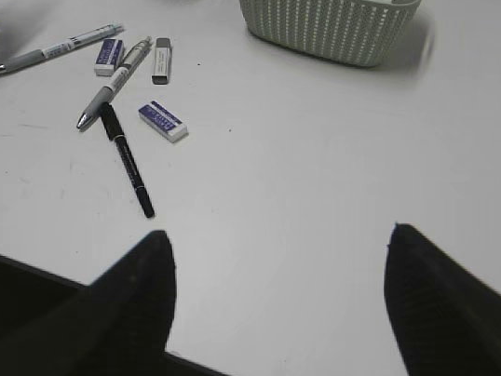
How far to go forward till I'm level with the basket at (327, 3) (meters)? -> 0.377 m
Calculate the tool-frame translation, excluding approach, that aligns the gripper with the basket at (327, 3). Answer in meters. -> right: 0.051 m, then up: 0.033 m
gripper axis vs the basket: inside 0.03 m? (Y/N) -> N
